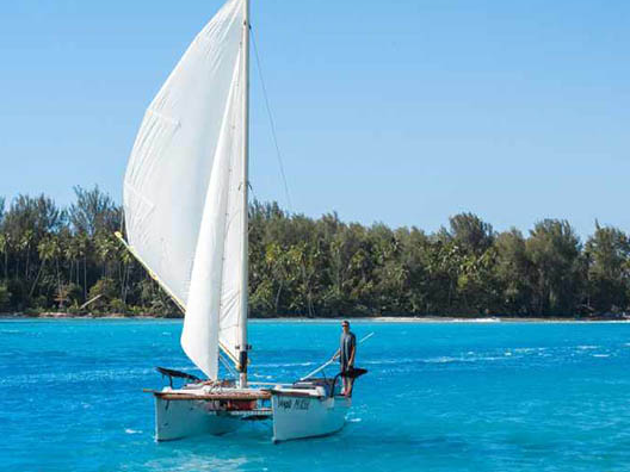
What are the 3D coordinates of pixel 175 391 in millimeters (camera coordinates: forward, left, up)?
(25202, 3317, -3715)

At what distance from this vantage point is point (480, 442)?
2781 cm

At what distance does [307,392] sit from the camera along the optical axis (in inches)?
1002

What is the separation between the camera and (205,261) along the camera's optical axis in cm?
2549

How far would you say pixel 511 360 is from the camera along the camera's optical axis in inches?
2534

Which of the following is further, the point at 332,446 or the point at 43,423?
the point at 43,423

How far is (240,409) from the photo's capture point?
2602 centimetres

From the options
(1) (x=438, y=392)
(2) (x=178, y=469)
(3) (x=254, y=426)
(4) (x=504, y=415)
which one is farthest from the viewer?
(1) (x=438, y=392)

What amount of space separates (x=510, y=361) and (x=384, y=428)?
33879 millimetres

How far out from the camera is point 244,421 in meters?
27.3

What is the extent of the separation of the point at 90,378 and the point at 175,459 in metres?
23.6

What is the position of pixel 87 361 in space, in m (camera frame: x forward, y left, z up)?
(58.01, 12.52, -6.93)

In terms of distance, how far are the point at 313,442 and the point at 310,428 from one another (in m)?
0.36

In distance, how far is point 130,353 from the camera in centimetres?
6664

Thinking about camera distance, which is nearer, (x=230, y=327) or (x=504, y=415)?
(x=230, y=327)

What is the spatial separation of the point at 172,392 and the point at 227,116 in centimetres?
676

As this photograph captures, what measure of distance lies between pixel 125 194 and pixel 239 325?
171 inches

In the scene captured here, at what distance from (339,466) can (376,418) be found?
9.69 m

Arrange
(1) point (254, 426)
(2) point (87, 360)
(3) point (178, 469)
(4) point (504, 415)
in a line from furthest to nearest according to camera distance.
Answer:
(2) point (87, 360), (4) point (504, 415), (1) point (254, 426), (3) point (178, 469)

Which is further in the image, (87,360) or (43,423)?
(87,360)

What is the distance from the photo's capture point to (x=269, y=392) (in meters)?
24.8

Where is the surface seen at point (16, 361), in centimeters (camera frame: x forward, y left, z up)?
(5688, 1618, -682)

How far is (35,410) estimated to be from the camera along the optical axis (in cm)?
3424
